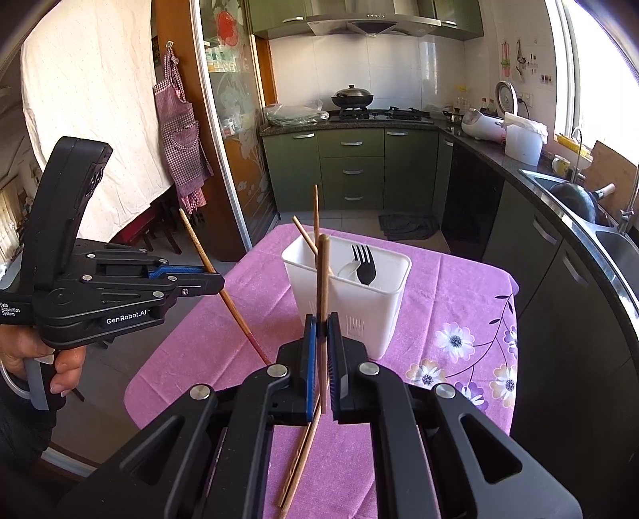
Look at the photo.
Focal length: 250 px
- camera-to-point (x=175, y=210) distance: 215 cm
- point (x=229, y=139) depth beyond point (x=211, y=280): 107 cm
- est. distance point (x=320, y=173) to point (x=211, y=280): 173 cm
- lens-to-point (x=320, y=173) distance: 177 cm
